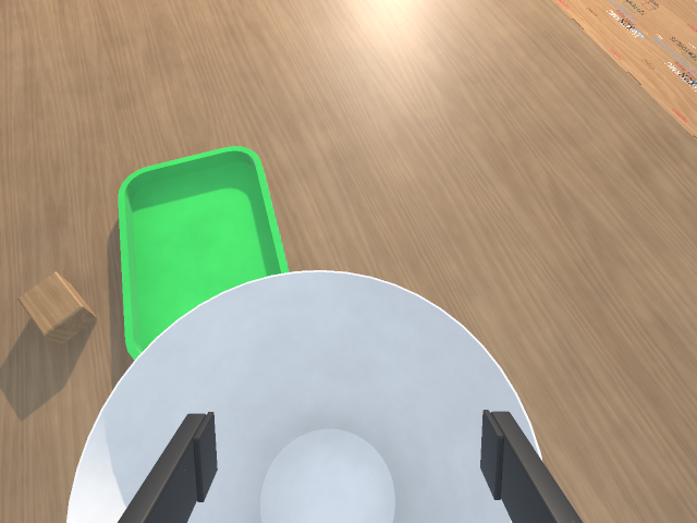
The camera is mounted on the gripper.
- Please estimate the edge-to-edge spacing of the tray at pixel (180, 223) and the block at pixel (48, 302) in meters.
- ~0.03m
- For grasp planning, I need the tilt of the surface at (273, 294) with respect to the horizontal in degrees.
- ~64°
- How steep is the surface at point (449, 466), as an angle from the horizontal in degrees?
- ~60°
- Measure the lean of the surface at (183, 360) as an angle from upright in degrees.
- ~28°
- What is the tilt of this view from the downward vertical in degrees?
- ~30°
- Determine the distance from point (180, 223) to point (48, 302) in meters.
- ~0.14m
